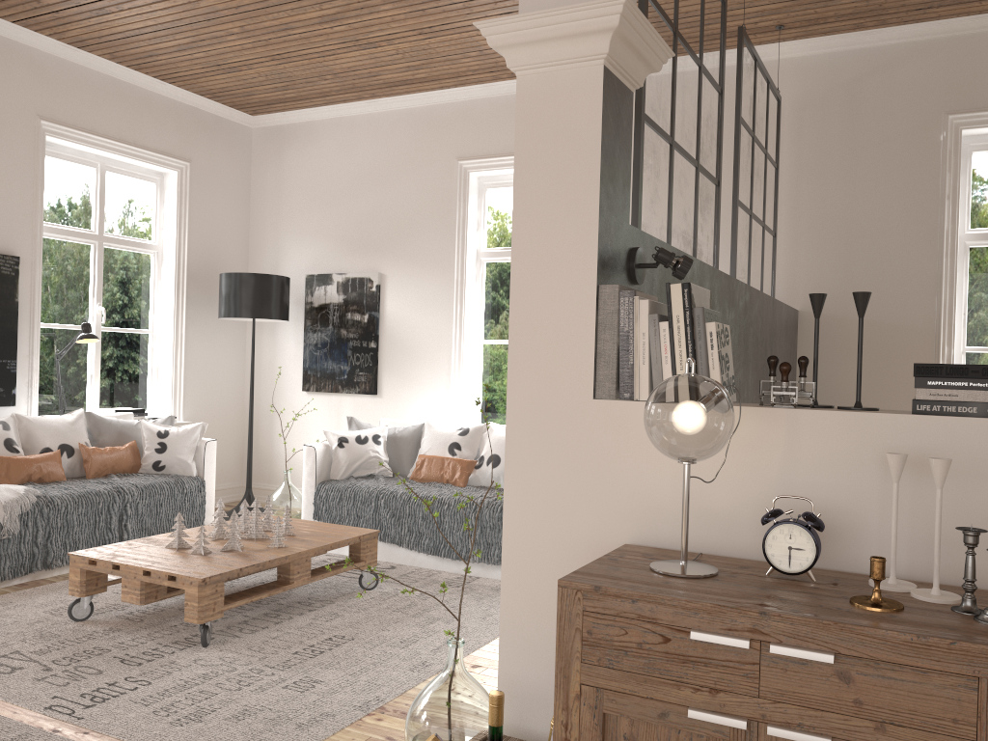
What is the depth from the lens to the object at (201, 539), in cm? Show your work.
Edge pixels: (202, 524), (202, 555)
True size across the view ~ 13.4 cm
Size in pixels = 555 - 524 = 31 px
Focal length ~ 860 px
Distance from the camera = focal length * true size / size in pixels = 860 * 13.4 / 31 = 371.7 cm
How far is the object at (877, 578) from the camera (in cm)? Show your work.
Edge pixels: (876, 556), (876, 611)
True size across the view ~ 9.8 cm
Size in pixels = 611 - 556 = 55 px
Distance from the camera = focal length * true size / size in pixels = 860 * 9.8 / 55 = 153.2 cm
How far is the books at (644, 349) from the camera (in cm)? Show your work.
Edge pixels: (649, 298), (647, 399)
True size across the view ~ 24.5 cm
Size in pixels = sqrt((649 - 647)**2 + (399 - 298)**2) = 101 px
Distance from the camera = focal length * true size / size in pixels = 860 * 24.5 / 101 = 208.6 cm
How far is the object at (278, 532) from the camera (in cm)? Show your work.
Edge pixels: (277, 517), (277, 547)
True size across the view ~ 13.9 cm
Size in pixels = 547 - 517 = 30 px
Distance from the camera = focal length * true size / size in pixels = 860 * 13.9 / 30 = 398.5 cm
